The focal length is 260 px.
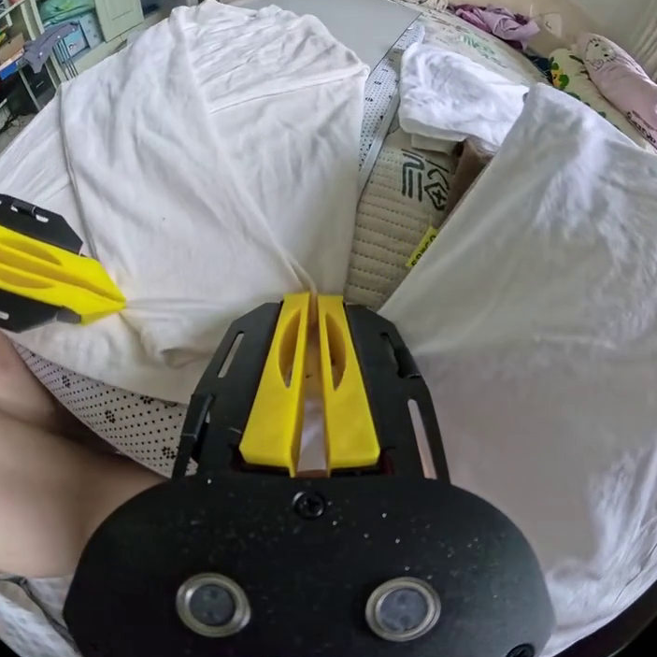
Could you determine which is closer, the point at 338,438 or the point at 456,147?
the point at 338,438

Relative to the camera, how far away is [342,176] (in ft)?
0.620

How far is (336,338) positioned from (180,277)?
0.385 ft

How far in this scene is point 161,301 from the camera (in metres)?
0.147

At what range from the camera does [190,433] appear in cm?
6.4

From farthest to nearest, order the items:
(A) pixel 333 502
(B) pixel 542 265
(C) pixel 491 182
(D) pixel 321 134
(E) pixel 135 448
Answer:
1. (D) pixel 321 134
2. (E) pixel 135 448
3. (C) pixel 491 182
4. (B) pixel 542 265
5. (A) pixel 333 502

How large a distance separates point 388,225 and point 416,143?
0.117 meters

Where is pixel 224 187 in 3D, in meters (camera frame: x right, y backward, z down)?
(-0.075, -0.164, -0.102)

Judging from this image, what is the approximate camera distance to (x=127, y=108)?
155 millimetres

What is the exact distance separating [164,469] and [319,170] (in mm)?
248

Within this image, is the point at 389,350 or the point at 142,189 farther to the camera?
the point at 142,189

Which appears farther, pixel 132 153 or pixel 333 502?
pixel 132 153

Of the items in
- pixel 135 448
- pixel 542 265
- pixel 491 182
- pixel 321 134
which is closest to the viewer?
pixel 542 265

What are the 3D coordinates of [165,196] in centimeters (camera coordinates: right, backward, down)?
(-12.0, -15.5, -9.5)

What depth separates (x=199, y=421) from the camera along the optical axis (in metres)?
0.067

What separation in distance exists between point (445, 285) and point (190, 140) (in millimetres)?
224

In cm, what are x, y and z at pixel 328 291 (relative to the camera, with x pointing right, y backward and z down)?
(0.0, -17.3, -2.5)

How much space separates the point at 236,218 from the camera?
0.162 metres

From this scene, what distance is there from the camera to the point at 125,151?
0.151m

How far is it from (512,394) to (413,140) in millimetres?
259

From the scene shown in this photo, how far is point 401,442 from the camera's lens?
0.213 ft

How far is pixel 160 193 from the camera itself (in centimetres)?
15.4

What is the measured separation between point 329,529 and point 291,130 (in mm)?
266
